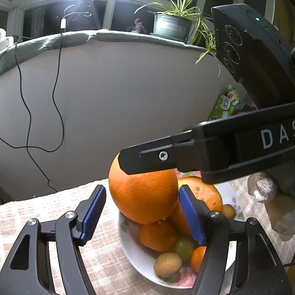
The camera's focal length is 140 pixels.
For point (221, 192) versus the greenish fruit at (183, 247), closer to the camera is the greenish fruit at (183, 247).
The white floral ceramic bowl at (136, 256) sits 10.7 cm from the camera.
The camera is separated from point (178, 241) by 12.1 cm.
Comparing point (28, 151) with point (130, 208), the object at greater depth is point (28, 151).
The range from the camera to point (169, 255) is 10.2 cm.
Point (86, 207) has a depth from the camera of 8.3 cm.
